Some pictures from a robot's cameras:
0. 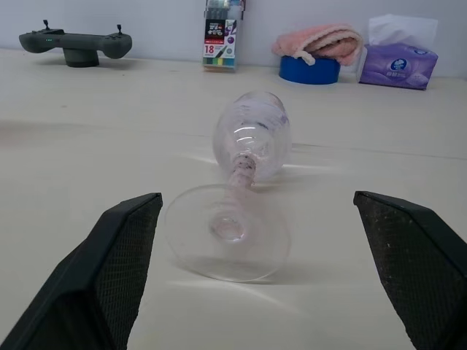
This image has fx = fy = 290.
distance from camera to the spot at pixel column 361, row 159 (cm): 29
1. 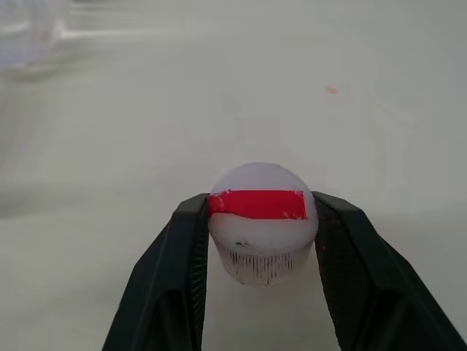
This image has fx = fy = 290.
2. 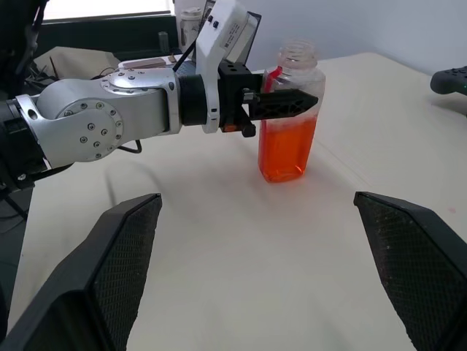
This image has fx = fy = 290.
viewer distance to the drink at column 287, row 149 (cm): 33
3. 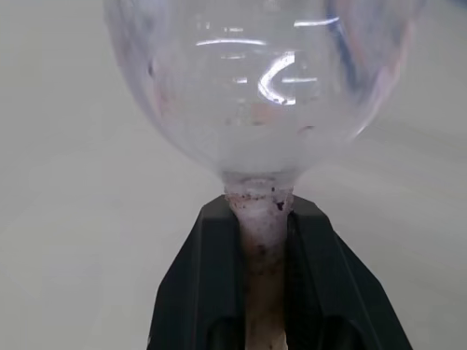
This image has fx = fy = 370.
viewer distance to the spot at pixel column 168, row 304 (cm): 6
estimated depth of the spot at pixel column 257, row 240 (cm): 8
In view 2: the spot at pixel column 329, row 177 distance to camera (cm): 36
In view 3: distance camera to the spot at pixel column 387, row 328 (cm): 6
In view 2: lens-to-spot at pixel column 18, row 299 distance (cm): 25
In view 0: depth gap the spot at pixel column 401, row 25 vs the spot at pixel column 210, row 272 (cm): 36
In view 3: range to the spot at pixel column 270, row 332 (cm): 8
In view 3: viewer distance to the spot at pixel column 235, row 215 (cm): 8
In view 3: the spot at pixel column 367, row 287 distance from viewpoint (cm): 7
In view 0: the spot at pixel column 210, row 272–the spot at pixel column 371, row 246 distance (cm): 10
